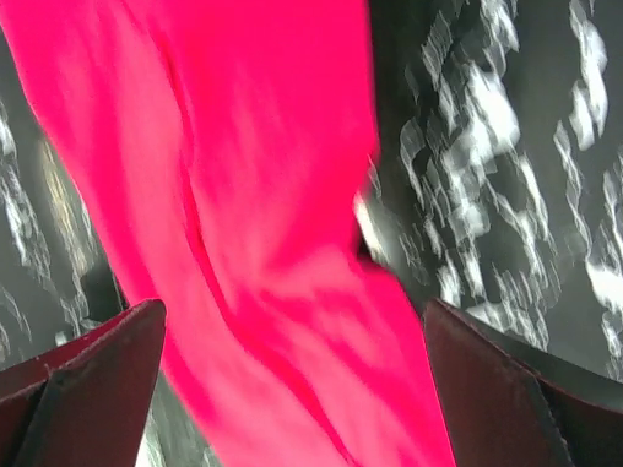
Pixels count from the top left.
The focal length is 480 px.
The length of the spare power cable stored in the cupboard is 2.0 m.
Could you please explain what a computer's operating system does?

An operating system manages the computer's hardware and lets other programs run on it.

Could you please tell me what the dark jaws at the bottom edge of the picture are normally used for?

They are normally used for gripping and holding objects.

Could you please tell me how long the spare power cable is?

The spare power cable is 2.0 m long.

distance from camera to the surface at (368, 242), in cm? Reply in plain English.

Close to 31.4 centimetres.

Tell me the distance between the camera and the surface at (33, 136). Answer in cm. Reply in plain English.

I'd say 30.4 centimetres.

In terms of depth, which comes first from the camera: the surface at (12, 374) or the surface at (63, 293)? Reply in plain English.

That's the surface at (12, 374).

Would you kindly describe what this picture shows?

A bright pinkish-red piece of fabric lies on a dark, shiny surface with whitish streaks, with two dark gripper fingers at the bottom corners.

Along the viewing direction, how far away is the point located at (256, 194), in cm? Reply in plain English.

About 29.9 centimetres.

